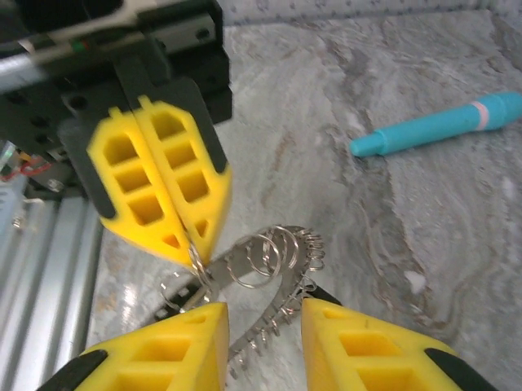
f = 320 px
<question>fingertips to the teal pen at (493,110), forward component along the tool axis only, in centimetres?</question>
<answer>About 32.5 cm, forward only.</answer>
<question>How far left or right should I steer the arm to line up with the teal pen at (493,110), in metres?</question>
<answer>About 0.285 m right.</answer>
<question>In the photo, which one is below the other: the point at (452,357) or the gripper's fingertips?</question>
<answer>In the photo, the point at (452,357) is below the gripper's fingertips.</answer>
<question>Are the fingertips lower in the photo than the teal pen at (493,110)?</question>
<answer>Yes.</answer>
